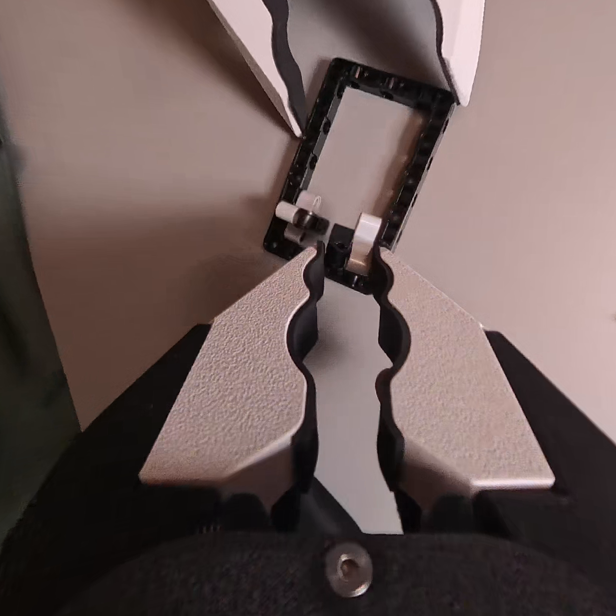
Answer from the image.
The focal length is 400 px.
I'd like the distance from the camera to the spot at pixel column 308, row 345.
Answer: 10.7 cm
which is deeper the spot at pixel column 397, row 172 or the spot at pixel column 133, row 464
Answer: the spot at pixel column 397, row 172
For this image, determine the depth of the spot at pixel column 493, row 468.
Answer: 6.3 cm
How far off is the spot at pixel column 611, row 147 from whoever took this picture?
Answer: 13.8 cm
What's the depth of the spot at pixel column 389, row 434 in this frame?
Answer: 7.2 cm
Tell me the distance between the camera and the spot at pixel column 323, row 218.
Answer: 17.3 cm
